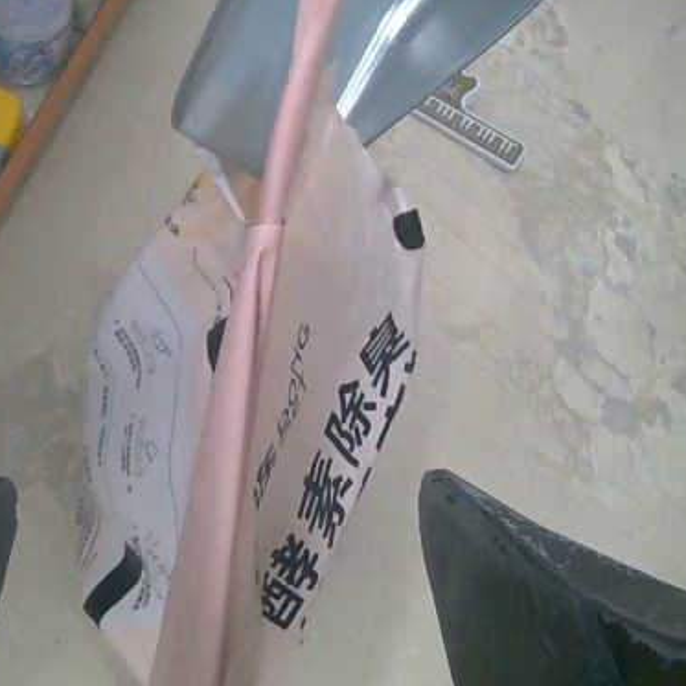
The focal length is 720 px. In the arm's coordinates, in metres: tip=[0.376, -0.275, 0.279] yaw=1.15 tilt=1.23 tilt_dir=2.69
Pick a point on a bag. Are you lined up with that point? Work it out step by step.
Bag: at (254, 354)
Going straight down, the gripper lands at: (214, 490)
Offset right in the picture ≈ 0.006 m
Offset up in the picture ≈ 0.023 m
Picture right, in the arm's axes = (cos(yaw), sin(yaw)) = (cos(1.15), sin(1.15)) = (0.408, 0.913)
Picture up, in the arm's axes = (-sin(yaw), cos(yaw)) = (-0.913, 0.408)
Move = offset right × picture right + offset up × picture up = 0.006 × (0.408, 0.913) + 0.023 × (-0.913, 0.408) = (-0.019, 0.015) m
New position = tip + move = (0.376, -0.275) + (-0.019, 0.015) = (0.357, -0.260) m
Length of the move = √((-0.019)² + 0.015²) = 0.024 m
Lined up (within 0.02 m)? 0.024 ≥ 0.02, so no
